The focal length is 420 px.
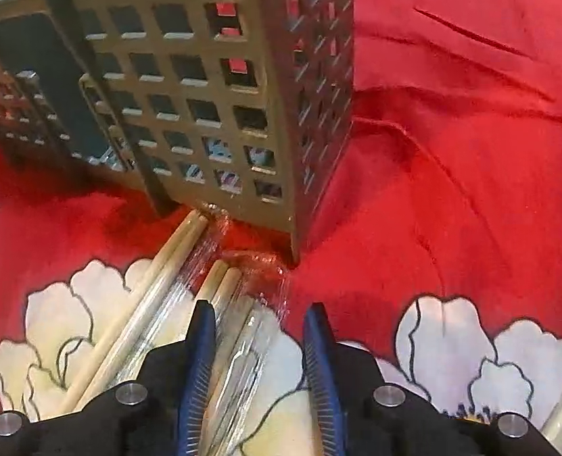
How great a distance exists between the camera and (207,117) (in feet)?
0.36

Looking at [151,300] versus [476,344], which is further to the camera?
[151,300]

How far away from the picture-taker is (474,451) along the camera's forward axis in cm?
6.7

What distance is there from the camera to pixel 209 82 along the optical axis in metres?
0.10

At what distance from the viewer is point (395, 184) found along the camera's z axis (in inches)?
5.83

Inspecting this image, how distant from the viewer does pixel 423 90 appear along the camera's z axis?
16.4 centimetres

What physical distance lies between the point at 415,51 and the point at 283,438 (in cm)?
18.0

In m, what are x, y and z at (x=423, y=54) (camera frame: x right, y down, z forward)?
(0.071, -0.085, 0.184)

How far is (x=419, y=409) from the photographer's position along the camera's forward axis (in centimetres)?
7.5

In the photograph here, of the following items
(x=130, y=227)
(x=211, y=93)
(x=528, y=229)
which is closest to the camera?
(x=211, y=93)

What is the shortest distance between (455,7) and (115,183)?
0.730ft

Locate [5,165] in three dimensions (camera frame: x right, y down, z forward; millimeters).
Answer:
(-152, -34, 190)

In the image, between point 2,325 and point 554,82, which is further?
point 554,82

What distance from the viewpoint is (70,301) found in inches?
5.28

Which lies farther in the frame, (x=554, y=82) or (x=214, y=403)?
(x=554, y=82)

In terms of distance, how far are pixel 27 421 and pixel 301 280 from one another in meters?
0.09

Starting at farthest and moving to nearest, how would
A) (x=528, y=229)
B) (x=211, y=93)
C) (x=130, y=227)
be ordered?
(x=130, y=227)
(x=528, y=229)
(x=211, y=93)

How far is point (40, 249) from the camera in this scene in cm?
15.1

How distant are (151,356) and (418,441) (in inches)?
2.49

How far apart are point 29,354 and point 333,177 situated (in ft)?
0.43

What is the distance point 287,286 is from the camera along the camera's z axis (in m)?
0.13

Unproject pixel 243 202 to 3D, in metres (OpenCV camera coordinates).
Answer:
(-0.012, -0.008, 0.134)

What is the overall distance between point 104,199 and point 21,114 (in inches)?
2.28
